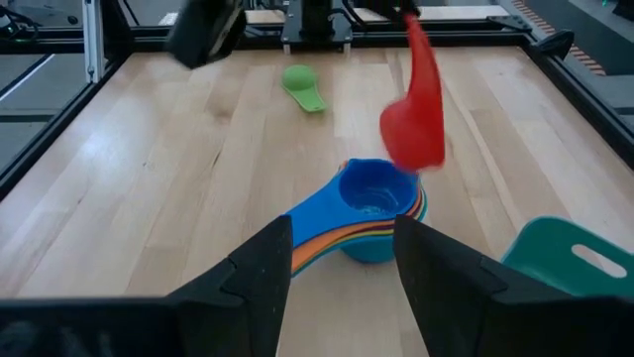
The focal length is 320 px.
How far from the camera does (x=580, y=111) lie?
432 mm

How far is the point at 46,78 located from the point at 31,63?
0.08 metres

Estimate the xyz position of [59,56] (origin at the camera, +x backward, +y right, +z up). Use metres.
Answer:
(-0.589, -0.475, 0.223)

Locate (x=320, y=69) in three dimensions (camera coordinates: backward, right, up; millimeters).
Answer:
(-529, 7, 175)

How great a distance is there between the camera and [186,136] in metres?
0.42

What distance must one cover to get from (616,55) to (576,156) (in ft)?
8.76

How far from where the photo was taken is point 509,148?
1.280ft

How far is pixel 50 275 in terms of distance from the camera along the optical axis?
29.1cm

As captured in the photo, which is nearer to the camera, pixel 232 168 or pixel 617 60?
pixel 232 168

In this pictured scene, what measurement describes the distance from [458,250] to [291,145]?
0.34 meters

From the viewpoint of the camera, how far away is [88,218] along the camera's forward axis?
334 millimetres

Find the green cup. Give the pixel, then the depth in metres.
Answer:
[301, 84], 0.481 metres

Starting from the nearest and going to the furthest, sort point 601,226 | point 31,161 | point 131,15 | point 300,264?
1. point 300,264
2. point 601,226
3. point 31,161
4. point 131,15

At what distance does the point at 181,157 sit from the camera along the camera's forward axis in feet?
1.29

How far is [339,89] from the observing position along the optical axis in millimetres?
486

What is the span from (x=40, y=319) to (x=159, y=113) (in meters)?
0.48

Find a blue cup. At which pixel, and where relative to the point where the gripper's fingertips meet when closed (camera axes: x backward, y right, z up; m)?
[371,193], offset (-0.186, 0.040, 0.003)

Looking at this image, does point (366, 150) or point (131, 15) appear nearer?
point (366, 150)

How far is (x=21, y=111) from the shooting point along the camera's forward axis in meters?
0.47
